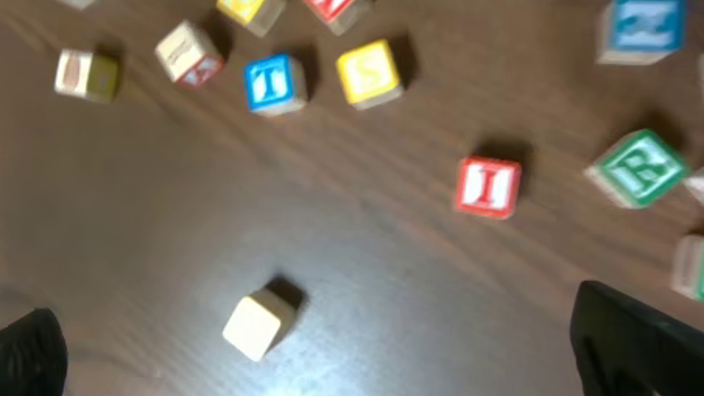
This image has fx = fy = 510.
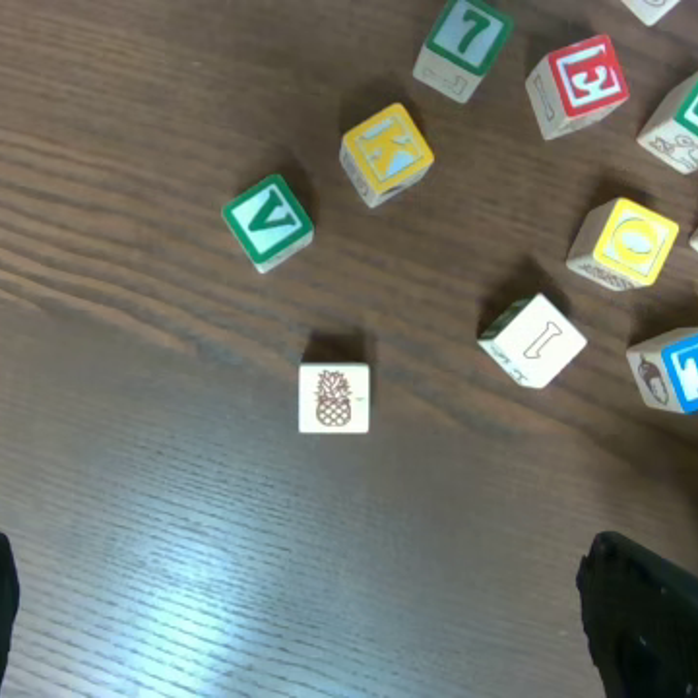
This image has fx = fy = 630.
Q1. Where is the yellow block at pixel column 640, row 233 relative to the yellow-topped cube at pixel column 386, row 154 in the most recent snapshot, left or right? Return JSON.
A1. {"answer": "right"}

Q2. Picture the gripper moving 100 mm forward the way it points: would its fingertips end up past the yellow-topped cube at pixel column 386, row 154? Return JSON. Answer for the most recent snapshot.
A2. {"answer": false}

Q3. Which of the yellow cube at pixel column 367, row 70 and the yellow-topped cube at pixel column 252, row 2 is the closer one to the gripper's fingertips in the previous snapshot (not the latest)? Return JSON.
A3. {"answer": "yellow cube"}

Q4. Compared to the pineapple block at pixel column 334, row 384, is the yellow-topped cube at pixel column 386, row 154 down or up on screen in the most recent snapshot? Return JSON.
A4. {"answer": "up"}

